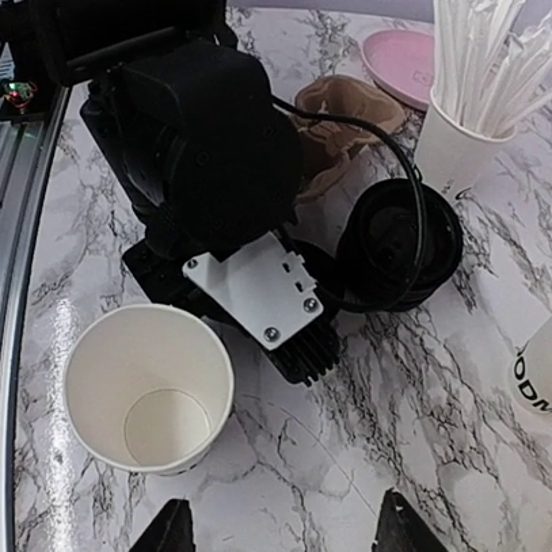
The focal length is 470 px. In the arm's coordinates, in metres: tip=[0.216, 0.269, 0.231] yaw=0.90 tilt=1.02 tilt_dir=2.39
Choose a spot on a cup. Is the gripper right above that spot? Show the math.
Cup: pixel (148, 369)
Where the gripper would land: (239, 539)
Gap right in the image ~ -0.065 m
Gap up in the image ~ 0.106 m
Image right, in the arm's axes = (cos(yaw), sin(yaw)) = (cos(0.90), sin(0.90)) = (0.622, 0.783)
Image up, in the arm's axes = (-sin(yaw), cos(yaw)) = (-0.783, 0.622)
Move = gap right * image right + gap up * image up = -0.065 * (0.622, 0.783) + 0.106 * (-0.783, 0.622) = (-0.123, 0.015) m
Goal = tip + move = (0.216, 0.269) + (-0.123, 0.015) = (0.093, 0.284) m
Length of the move = sqrt((-0.123)**2 + 0.015**2) = 0.124 m
Lined up (within 0.02 m)? 0.124 >= 0.02, so no
